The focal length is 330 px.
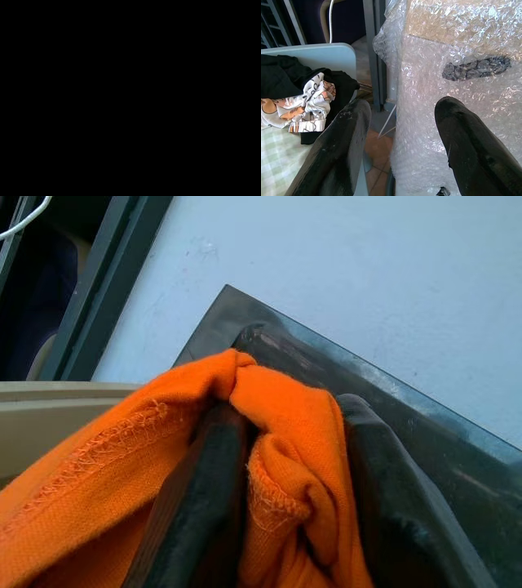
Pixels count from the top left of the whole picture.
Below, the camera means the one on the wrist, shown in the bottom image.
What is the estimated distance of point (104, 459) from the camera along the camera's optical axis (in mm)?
72

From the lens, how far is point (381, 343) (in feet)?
1.377

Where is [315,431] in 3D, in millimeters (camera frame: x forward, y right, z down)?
(68, 11, 9)

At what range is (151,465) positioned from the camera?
0.255 ft

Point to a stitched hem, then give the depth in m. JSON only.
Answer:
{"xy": [114, 440], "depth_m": 0.072}

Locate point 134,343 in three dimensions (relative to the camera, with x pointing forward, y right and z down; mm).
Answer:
(638, -245, -82)

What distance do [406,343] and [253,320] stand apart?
19.9cm

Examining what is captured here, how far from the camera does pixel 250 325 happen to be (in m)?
0.338

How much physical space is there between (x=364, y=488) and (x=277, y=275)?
0.482m

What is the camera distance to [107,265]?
2.116ft

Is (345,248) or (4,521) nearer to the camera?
(4,521)

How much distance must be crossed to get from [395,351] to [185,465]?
0.394 m

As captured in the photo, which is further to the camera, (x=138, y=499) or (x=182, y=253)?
(x=182, y=253)

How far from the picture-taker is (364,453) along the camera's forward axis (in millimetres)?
67

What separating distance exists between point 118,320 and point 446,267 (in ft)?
1.922

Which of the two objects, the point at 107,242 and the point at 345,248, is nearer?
the point at 345,248

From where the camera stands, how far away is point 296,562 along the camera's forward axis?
0.065 m

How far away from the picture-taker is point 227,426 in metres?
0.073
